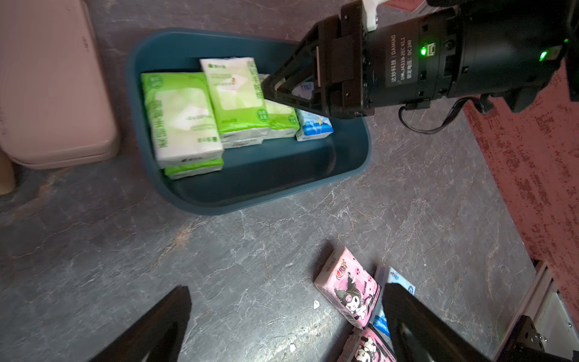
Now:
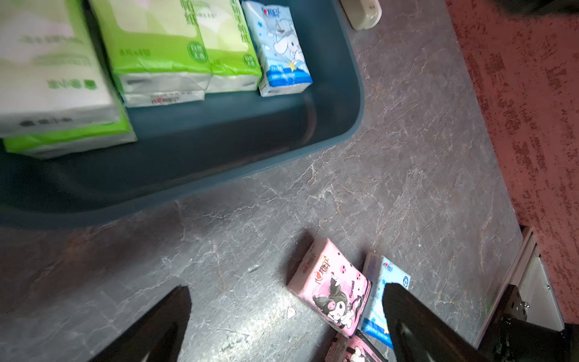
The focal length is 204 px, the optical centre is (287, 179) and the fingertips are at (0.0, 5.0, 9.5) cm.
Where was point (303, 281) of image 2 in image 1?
[326, 276]
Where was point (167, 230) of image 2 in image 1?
[234, 230]
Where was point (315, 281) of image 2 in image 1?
[336, 277]
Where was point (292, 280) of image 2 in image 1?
[318, 277]
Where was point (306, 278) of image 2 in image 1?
[329, 275]
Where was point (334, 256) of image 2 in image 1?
[350, 260]
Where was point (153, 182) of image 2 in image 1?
[229, 197]
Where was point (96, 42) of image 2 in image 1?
[214, 117]
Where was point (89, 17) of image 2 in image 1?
[212, 104]
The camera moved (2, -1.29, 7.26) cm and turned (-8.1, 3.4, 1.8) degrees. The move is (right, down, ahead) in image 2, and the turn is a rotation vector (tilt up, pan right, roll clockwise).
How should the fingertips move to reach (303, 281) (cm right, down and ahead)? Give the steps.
In image 1: (326, 276)
Lens distortion: small
Without the rotation = (326, 276) rotated by (8.1, -3.4, -1.8) degrees = (314, 241)
Disparity in y = 241 - 281 = -40 px
Pixels from centre = 241 - 179 = 62 px
Depth = (focal length * move down - pixels from centre * move ahead) / disparity = (204 * (-1.29) - 62 * 7.26) / (-40) = (-263.16 - 450.12) / (-40) = -713.28 / (-40) = 17.8 cm
Right of the camera: about 1.4 cm
Down from the camera: about 8.3 cm
From the fingertips = (right, down, depth) - fingertips = (1.4, 8.3, 17.8) - (0.0, 5.0, 9.5) = (1.4, 3.3, 8.3) cm
Would closing now pinch that exact spot? no
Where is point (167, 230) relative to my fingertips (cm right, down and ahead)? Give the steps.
In image 1: (234, 230)
Lens distortion: small
Without the rotation = (234, 230) rotated by (8.1, -3.4, -1.8) degrees = (224, 203)
Disparity in x = 224 - 167 = 57 px
Pixels from centre = 224 - 287 = -63 px
Depth = (focal length * move right - pixels from centre * move ahead) / disparity = (204 * 2 - (-63) * 7.26) / 57 = (408 - (-457.38)) / 57 = 865.38 / 57 = 15.2 cm
Right of the camera: about -8.9 cm
Down from the camera: about 3.5 cm
From the fingertips = (right, down, depth) - fingertips = (-8.9, 3.5, 15.2) - (0.0, 5.0, 9.5) = (-8.9, -1.5, 5.7) cm
Would closing now pinch that exact spot? no
